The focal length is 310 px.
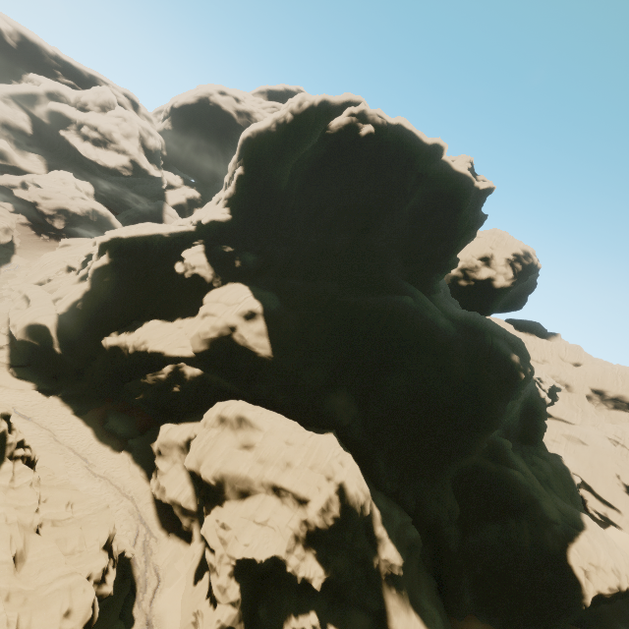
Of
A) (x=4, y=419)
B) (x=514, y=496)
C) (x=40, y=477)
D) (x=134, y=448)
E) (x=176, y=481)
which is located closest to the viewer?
(x=4, y=419)

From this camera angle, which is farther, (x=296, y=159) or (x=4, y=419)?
(x=296, y=159)

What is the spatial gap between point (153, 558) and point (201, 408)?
12.1 metres

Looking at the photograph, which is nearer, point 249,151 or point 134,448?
point 134,448

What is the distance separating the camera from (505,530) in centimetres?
3266

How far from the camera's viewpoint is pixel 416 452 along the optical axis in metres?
34.0

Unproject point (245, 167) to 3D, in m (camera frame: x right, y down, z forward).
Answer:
(-8.26, -17.52, 37.50)

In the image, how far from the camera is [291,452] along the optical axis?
24031 millimetres

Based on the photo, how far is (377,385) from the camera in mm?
35938

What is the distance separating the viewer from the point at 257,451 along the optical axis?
23234 mm

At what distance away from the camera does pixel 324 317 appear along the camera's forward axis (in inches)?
1481

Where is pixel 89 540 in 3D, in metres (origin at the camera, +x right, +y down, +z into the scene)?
(-10.68, 10.72, 14.95)

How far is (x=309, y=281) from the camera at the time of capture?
40688 millimetres

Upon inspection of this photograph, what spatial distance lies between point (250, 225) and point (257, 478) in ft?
93.6

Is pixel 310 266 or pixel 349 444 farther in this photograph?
pixel 310 266

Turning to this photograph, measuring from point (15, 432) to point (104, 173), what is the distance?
85.1m

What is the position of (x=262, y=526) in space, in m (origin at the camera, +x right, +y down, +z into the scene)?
(-3.36, 13.81, 20.50)

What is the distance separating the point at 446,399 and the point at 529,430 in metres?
27.7

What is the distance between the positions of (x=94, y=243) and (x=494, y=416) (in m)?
55.5

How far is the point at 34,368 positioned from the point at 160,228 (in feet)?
67.1

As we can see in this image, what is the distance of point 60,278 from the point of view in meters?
41.8

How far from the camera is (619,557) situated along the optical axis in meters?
30.8

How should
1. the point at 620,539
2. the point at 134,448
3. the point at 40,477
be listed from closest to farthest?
1. the point at 40,477
2. the point at 134,448
3. the point at 620,539
